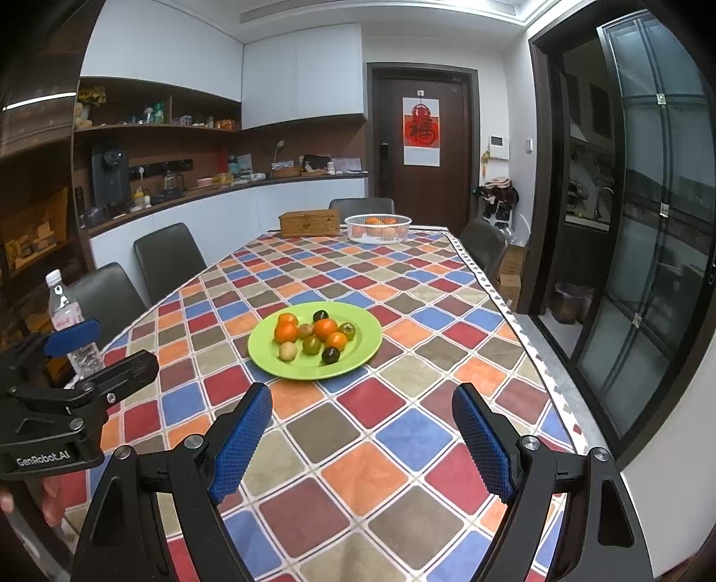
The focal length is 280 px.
How far does the spot at 472,156 sit from the spot at 343,391 in metres? Roughly is fine. -> around 2.4 metres
The spot at 343,391 is it farther from camera than the spot at 236,279? -> no
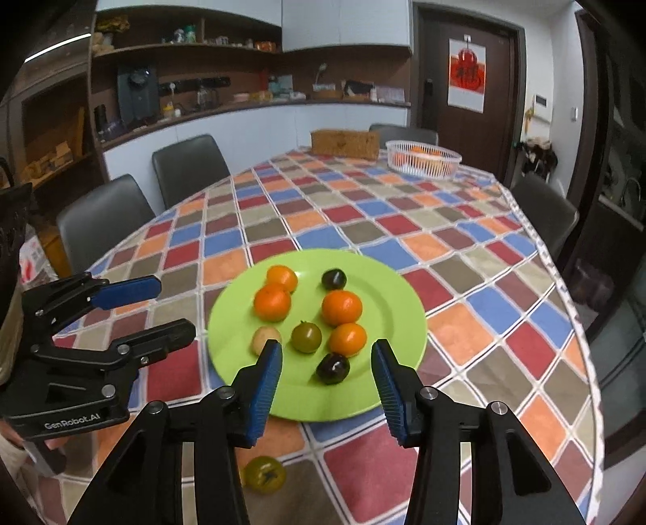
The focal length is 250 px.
How far does the spot at 454,148 sit from the spot at 191,162 in metres? Roughly is fine. -> around 2.1 metres
The spot at 383,353 is it farther from camera than the spot at 176,131? -> no
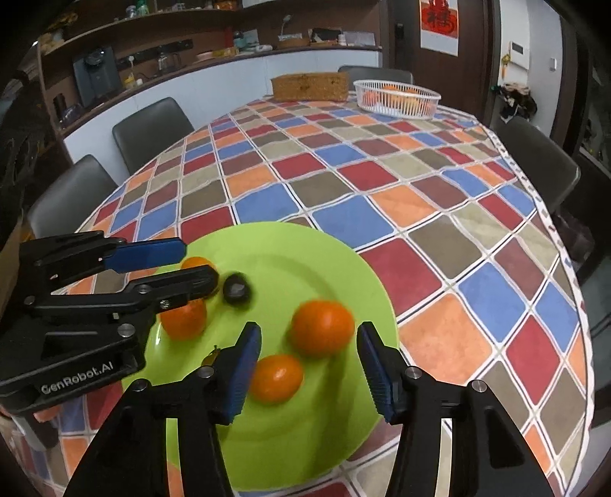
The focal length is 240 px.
How far does the spot at 299,109 sit from the spot at 192,137 in metres? Roughly is fine. -> around 0.3 metres
The spot at 247,116 is it farther from camera than the spot at 321,294? -> yes
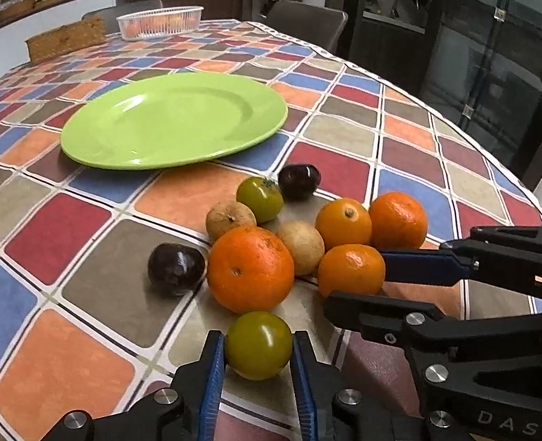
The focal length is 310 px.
How far does the spot at 66,364 sit from the spot at 266,70 in metres? Roughly is fine. -> around 0.5 metres
The spot at 472,273 is it farther from camera than the spot at 184,217? -> no
